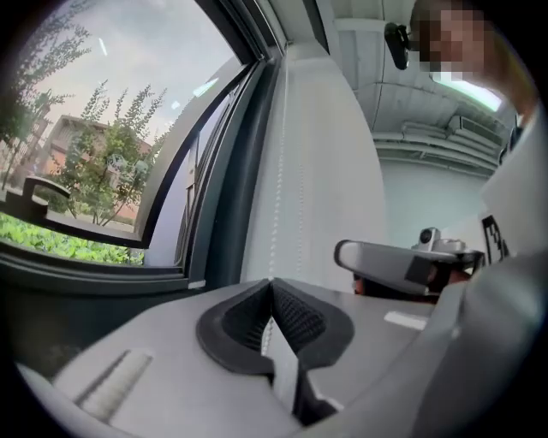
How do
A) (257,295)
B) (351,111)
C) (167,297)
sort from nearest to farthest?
(257,295), (167,297), (351,111)

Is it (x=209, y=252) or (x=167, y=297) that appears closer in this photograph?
(x=167, y=297)

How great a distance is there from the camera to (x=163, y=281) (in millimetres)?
128

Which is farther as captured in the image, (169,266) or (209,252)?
(209,252)

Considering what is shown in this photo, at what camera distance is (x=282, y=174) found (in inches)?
9.34

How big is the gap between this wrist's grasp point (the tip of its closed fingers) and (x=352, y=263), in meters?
0.062

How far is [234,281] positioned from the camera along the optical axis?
0.199 metres

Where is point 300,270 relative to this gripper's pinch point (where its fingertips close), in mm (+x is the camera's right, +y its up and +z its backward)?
(37, -28, -74)

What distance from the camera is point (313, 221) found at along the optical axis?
0.636 ft

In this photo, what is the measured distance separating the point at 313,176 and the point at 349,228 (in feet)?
0.342

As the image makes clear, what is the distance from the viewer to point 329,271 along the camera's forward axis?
16.8 centimetres

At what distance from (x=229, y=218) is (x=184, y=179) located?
0.602ft

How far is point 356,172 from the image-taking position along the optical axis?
183 mm

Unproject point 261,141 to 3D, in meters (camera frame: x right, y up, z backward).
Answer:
(-0.020, 0.171, -0.269)

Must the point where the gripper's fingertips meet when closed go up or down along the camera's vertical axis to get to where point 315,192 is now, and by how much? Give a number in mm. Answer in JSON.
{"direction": "up", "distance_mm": 93}

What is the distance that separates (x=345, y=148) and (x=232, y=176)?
8.48 inches

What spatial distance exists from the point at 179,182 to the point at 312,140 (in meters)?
0.324

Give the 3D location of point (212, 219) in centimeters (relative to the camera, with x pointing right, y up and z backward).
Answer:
(-9.5, -0.4, -20.2)

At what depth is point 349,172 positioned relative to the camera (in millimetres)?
187

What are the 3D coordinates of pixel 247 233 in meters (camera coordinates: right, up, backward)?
(-0.043, -0.032, -0.233)

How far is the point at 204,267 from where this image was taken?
0.186 m

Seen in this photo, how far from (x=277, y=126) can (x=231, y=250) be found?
0.972 ft

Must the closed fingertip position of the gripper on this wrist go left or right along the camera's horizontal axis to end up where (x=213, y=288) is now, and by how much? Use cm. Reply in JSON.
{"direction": "left", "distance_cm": 10.4}

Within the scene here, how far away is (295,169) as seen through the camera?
228mm

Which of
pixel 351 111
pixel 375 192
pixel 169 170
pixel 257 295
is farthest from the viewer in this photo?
pixel 169 170

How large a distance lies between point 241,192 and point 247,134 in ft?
0.464

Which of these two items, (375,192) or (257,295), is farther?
(375,192)
